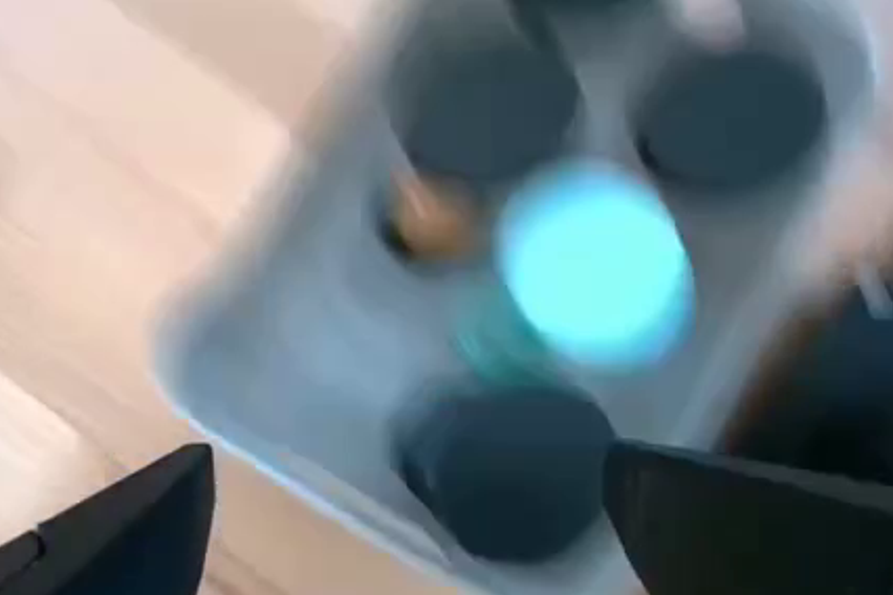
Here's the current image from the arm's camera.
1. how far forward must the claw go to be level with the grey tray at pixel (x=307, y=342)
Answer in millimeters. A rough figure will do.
Approximately 149 millimetres.
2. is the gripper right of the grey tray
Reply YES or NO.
YES.
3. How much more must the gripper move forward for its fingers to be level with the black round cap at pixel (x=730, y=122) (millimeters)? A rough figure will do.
Approximately 82 millimetres.
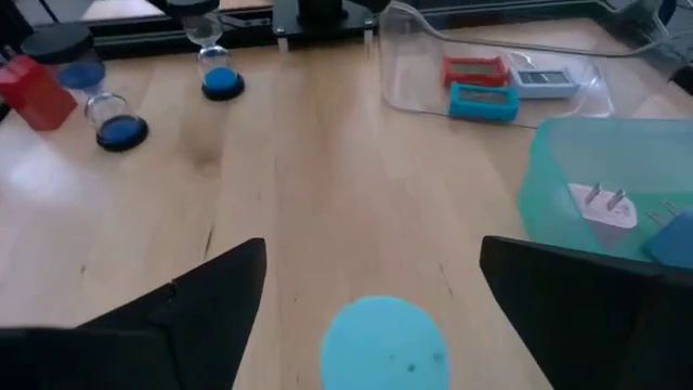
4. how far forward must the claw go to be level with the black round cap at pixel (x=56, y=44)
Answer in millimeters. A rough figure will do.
Approximately 192 millimetres.
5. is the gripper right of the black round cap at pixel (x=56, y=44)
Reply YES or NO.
YES.
